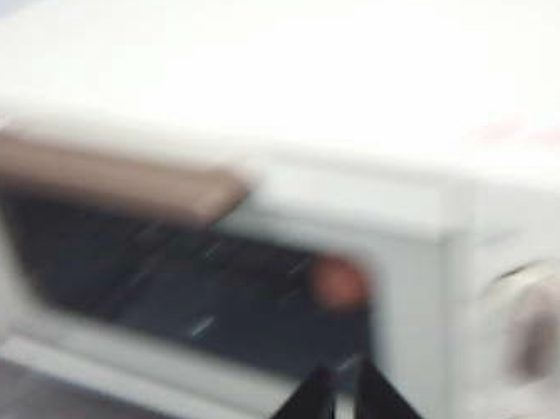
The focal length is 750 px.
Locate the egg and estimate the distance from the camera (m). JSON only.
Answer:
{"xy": [339, 285], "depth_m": 0.308}

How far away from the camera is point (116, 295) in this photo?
515 mm

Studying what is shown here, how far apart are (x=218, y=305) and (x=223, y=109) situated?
0.216m

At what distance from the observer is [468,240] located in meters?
0.250

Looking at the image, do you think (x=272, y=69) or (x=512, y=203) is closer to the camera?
(x=512, y=203)

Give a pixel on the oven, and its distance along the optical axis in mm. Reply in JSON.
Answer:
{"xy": [342, 190], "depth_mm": 267}

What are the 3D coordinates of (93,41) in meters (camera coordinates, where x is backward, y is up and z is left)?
(-0.388, 0.085, 0.093)

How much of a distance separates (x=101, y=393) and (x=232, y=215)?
0.217 m

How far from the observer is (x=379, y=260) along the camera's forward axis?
27.9 cm

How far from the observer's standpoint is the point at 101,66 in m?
0.358

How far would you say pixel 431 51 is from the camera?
12.49 inches

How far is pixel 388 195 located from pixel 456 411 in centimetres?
10.2

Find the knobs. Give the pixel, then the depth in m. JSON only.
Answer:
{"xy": [537, 327], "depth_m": 0.233}

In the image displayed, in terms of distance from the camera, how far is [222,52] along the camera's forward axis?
1.151 ft

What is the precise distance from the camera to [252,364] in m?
0.376

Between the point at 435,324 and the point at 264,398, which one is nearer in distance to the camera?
the point at 435,324

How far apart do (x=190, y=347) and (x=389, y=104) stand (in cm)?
24.0

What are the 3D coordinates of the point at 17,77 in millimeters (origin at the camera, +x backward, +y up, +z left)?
(-361, 61, 120)

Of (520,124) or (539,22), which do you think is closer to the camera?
(520,124)

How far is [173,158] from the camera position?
30.1cm
